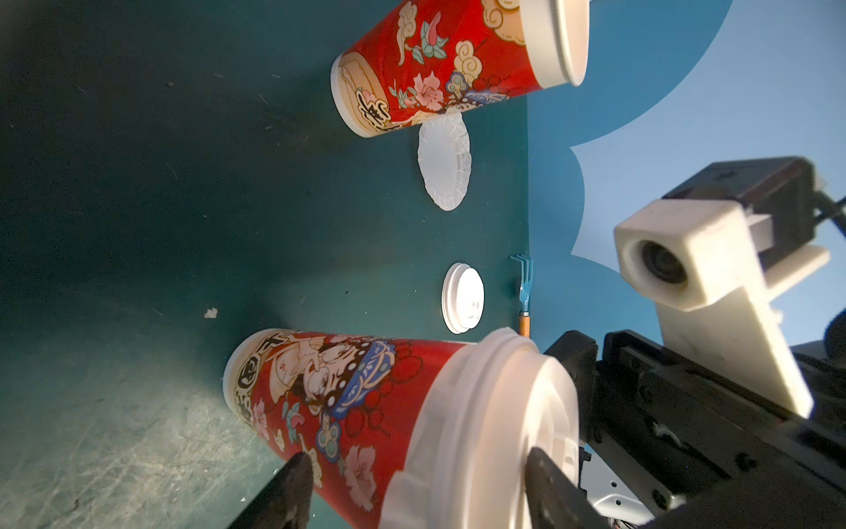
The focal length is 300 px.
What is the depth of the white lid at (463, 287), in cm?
37.8
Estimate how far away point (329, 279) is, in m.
0.240
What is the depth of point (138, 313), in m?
0.150
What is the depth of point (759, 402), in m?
0.107
